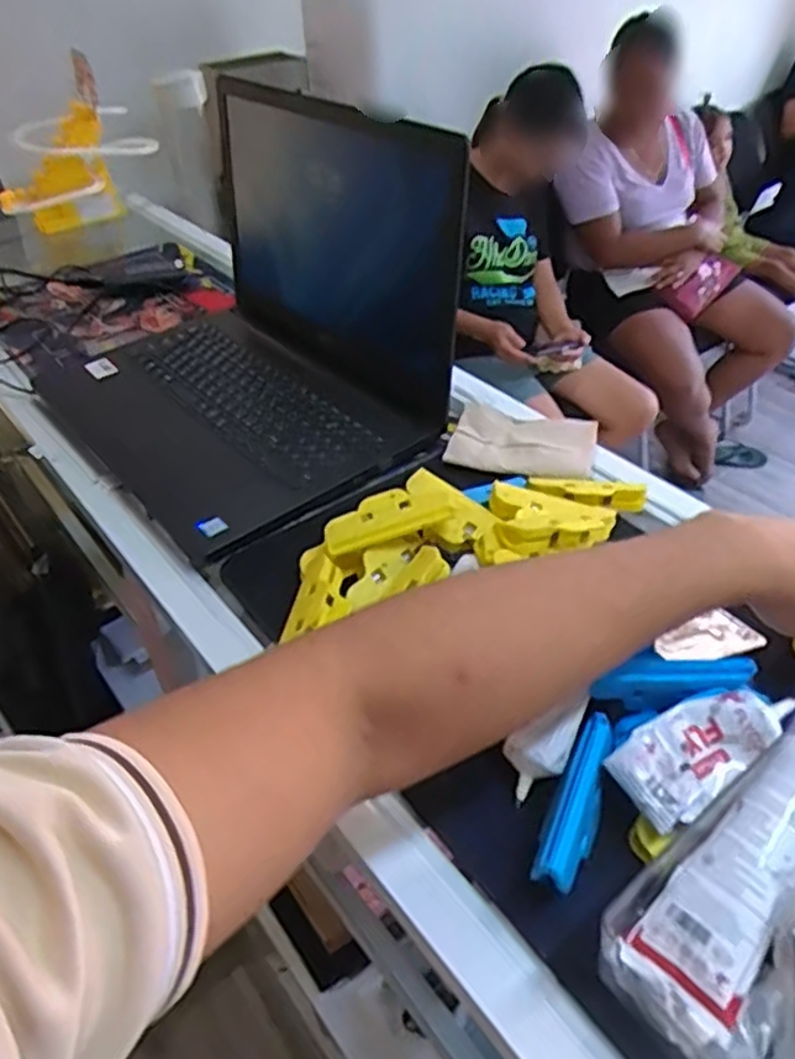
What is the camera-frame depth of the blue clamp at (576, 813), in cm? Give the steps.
Edges: (605, 715), (543, 882)
Real span parallel to the image plane ≈ 9.9 cm
Apparent span = √((605 − 543)² + (882 − 715)²) = 178 px
Focal length ≈ 770 px
Distance from the camera = focal length × real span / apparent span = 770 × 9.9 / 178 = 42.8 cm
